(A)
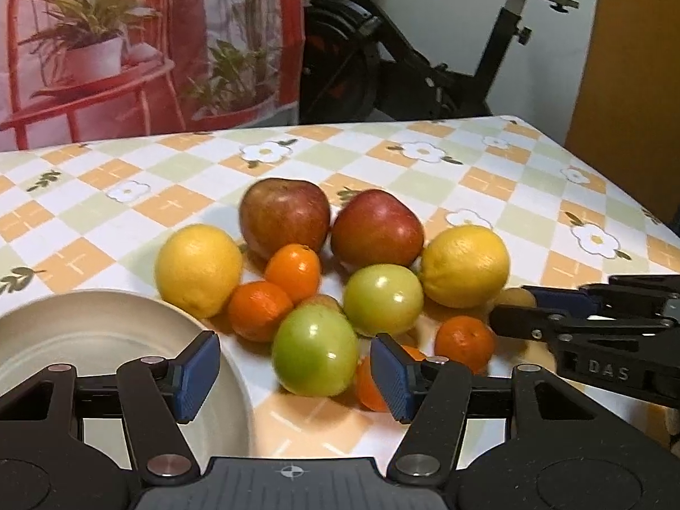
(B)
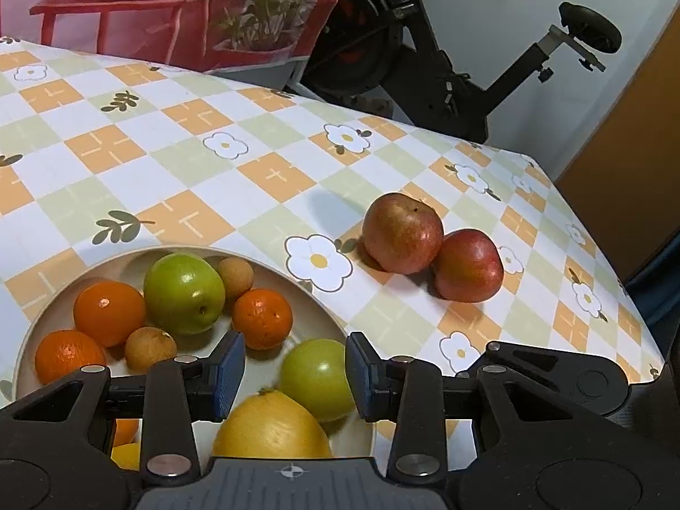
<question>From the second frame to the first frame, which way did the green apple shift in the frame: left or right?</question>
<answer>right</answer>
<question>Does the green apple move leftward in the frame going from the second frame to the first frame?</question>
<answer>no</answer>
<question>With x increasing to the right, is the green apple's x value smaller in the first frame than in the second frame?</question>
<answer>no</answer>
